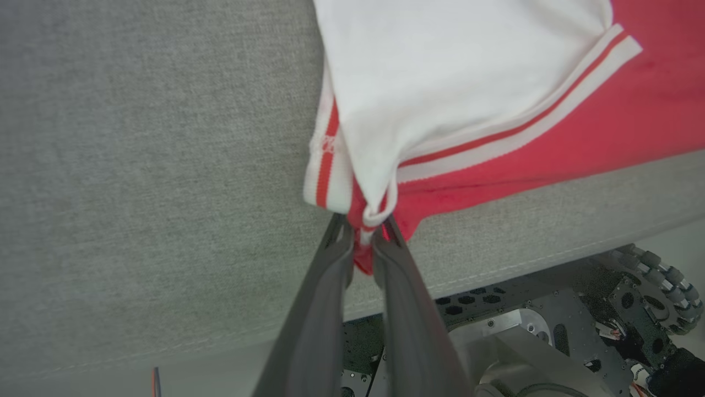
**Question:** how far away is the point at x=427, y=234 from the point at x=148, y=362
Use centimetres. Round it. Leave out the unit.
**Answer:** 15

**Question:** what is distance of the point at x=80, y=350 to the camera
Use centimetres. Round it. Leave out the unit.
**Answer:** 12

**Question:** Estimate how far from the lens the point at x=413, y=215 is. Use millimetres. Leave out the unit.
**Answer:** 121

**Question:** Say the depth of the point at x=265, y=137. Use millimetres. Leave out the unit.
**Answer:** 111

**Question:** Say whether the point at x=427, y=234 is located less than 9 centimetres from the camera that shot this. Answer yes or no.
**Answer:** no

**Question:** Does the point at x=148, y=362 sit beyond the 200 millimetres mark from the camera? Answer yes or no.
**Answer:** no

